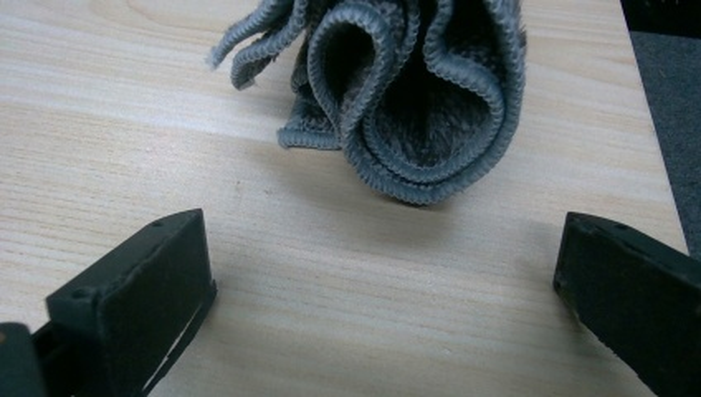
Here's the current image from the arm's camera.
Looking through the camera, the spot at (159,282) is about 61 mm away.
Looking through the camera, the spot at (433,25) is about 72 mm away.
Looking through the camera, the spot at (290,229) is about 105 mm away.
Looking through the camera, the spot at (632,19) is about 1127 mm away.
